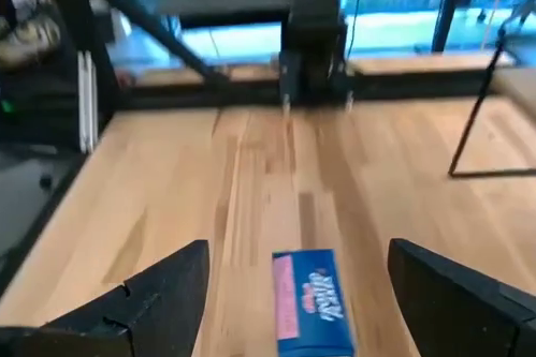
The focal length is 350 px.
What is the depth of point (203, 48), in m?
0.919
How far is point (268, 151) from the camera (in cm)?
52.2
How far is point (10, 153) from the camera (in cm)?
61.6
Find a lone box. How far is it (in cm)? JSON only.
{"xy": [312, 315], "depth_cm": 20.0}
